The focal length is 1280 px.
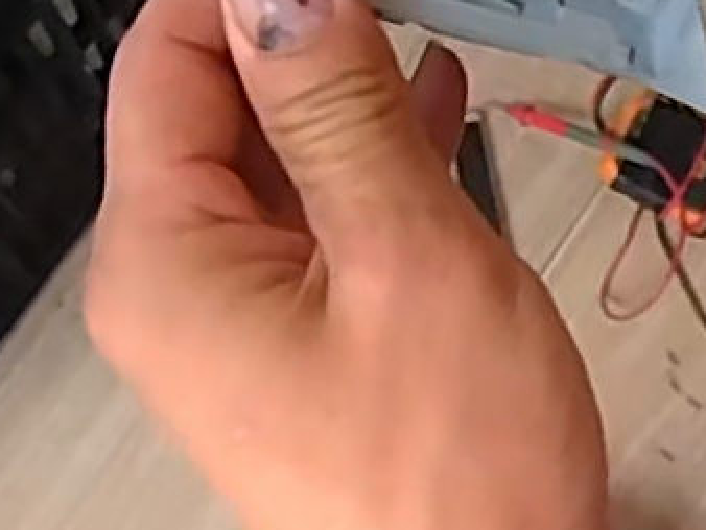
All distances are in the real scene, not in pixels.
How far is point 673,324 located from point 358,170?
1.836 feet

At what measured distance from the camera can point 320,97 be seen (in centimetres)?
20.7

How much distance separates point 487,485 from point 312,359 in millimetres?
32

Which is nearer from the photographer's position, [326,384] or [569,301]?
[326,384]

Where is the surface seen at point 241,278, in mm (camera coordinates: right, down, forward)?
(-17, 2, 195)

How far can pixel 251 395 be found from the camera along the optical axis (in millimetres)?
191

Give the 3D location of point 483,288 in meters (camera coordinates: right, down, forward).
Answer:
(0.019, 0.004, 0.190)

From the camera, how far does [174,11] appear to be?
0.218 meters

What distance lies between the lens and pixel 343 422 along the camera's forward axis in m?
0.187

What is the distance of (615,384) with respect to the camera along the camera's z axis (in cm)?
72.7

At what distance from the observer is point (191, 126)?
0.685ft

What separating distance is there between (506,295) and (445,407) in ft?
0.066

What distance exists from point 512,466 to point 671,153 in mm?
569

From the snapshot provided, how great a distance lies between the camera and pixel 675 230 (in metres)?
0.728

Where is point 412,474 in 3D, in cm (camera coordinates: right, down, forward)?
(0.9, 3.1, 18.6)

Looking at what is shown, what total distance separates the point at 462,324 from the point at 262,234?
3.7cm

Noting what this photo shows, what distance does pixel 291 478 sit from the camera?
7.48 inches

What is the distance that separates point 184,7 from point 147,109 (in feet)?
0.069

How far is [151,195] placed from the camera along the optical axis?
20.2cm
